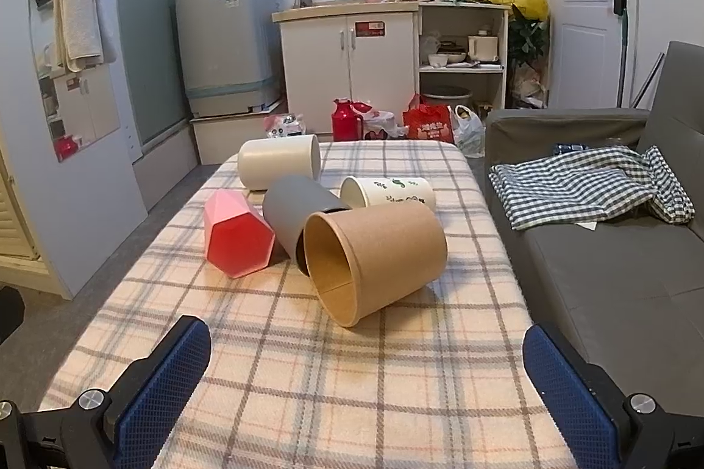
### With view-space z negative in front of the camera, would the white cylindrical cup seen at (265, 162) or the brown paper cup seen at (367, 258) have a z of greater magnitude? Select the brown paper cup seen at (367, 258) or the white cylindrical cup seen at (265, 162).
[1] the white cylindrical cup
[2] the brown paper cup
1

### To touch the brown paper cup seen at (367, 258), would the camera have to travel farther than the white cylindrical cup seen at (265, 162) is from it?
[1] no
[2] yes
1

